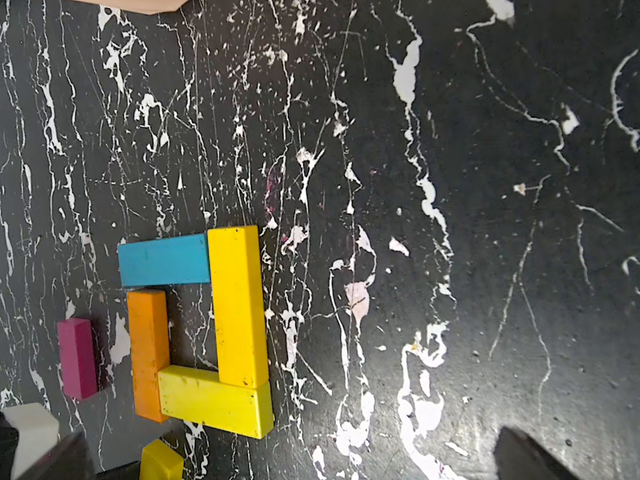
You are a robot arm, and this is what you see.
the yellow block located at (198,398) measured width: 3.2 centimetres.
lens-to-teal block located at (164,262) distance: 28.2 centimetres.
